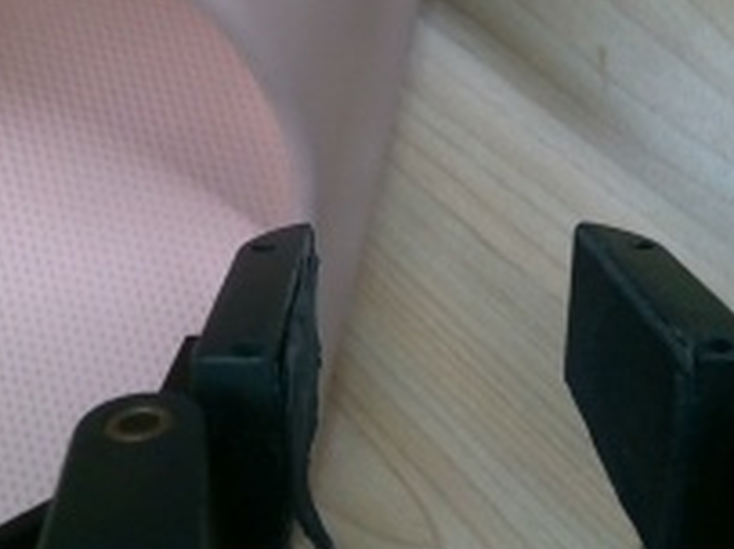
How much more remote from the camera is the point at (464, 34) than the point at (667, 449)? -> 9.1 cm
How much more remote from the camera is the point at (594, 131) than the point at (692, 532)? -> 9.0 cm
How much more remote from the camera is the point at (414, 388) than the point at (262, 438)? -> 9.1 cm
